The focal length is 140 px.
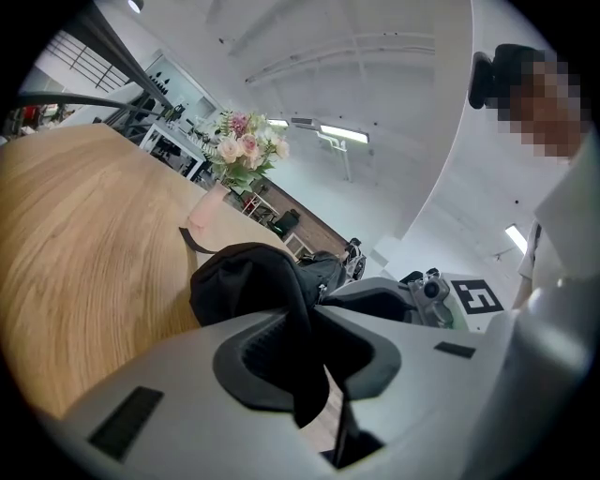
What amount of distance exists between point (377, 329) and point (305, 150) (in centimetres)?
521.3

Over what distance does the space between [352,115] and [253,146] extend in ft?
11.14

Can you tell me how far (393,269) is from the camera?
8.285ft

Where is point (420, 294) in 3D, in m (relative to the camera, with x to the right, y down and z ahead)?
(0.133, 0.063, 0.123)

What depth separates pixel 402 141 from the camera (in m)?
1.94

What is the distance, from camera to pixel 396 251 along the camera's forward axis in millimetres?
2533

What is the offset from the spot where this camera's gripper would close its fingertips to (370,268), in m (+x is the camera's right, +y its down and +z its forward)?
(1.446, 0.576, 2.608)

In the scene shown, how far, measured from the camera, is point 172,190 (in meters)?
0.34

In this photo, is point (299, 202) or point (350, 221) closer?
point (350, 221)

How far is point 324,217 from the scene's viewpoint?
11.674 feet

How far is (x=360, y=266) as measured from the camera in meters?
2.11

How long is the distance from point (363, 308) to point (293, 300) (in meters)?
0.09

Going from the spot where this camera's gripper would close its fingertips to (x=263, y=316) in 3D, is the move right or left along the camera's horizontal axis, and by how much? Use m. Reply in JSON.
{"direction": "left", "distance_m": 0.031}

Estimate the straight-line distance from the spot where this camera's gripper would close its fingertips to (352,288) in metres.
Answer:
0.06

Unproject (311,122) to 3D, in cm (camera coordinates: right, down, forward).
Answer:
(25.9, -265.1, 269.9)

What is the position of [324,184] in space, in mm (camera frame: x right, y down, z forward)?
(694, -1538, 3843)

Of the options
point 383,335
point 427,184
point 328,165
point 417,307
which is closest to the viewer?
point 383,335

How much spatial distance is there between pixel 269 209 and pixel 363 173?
2748 mm

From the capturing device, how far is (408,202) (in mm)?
2764

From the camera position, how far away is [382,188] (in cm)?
311.2

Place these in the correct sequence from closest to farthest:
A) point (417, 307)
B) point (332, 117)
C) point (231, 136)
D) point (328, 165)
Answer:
1. point (417, 307)
2. point (231, 136)
3. point (332, 117)
4. point (328, 165)

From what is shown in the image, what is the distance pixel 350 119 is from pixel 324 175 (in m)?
1.69

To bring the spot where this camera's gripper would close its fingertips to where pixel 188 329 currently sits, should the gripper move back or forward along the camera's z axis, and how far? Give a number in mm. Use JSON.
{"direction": "forward", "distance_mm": 22}

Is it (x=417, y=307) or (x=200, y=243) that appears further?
(x=200, y=243)

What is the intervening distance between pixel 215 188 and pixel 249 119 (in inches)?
7.48

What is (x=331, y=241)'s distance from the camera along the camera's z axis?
334.6 centimetres

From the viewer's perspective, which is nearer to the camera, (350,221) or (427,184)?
(427,184)
